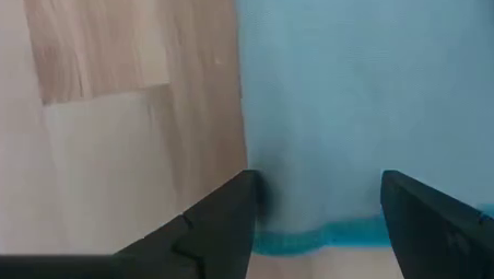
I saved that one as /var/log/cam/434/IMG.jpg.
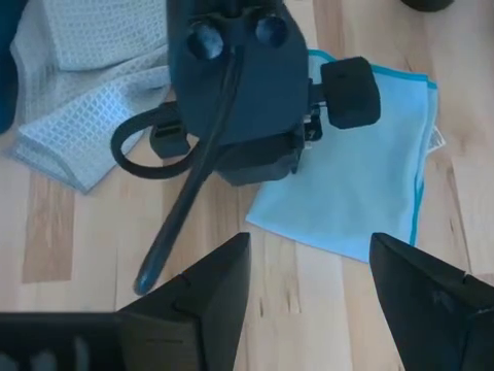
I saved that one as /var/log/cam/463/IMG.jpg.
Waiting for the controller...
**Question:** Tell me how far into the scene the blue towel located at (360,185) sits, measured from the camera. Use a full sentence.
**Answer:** The distance from the camera to the blue towel located at (360,185) comes out to 331 millimetres.

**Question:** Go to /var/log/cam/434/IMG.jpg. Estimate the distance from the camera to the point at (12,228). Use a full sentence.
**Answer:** The range from the camera to the point at (12,228) is 129 millimetres.

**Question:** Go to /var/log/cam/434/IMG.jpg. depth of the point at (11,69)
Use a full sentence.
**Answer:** Along the camera's viewing axis, the point at (11,69) is 126 millimetres out.

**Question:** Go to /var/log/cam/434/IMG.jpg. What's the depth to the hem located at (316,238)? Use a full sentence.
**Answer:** From where the picture was taken, the hem located at (316,238) is about 117 millimetres away.

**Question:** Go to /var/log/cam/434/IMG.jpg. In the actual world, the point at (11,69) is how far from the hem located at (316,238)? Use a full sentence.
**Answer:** Taking depth into account, the point at (11,69) and the hem located at (316,238) are 116 millimetres apart.

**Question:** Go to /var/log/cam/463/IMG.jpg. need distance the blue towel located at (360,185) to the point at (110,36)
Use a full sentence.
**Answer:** The Euclidean distance from the blue towel located at (360,185) to the point at (110,36) measures 305 millimetres.

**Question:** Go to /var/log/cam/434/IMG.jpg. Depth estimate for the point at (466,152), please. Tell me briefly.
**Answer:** The point at (466,152) sits 110 millimetres from the camera.

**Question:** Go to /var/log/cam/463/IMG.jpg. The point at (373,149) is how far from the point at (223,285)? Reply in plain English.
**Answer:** Straight-line distance, the point at (223,285) to the point at (373,149): 302 millimetres.

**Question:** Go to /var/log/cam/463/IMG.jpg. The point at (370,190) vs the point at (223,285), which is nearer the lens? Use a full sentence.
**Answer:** Of the two, the point at (370,190) and the point at (223,285), the one nearest the camera is the point at (223,285).

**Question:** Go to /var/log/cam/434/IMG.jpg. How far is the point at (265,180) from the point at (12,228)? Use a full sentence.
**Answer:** Taking depth into account, the point at (265,180) and the point at (12,228) are 87 millimetres apart.

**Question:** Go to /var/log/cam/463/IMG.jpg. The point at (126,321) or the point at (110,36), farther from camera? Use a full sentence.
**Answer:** For the point at (126,321) versus the point at (110,36), the deeper object is the point at (110,36).

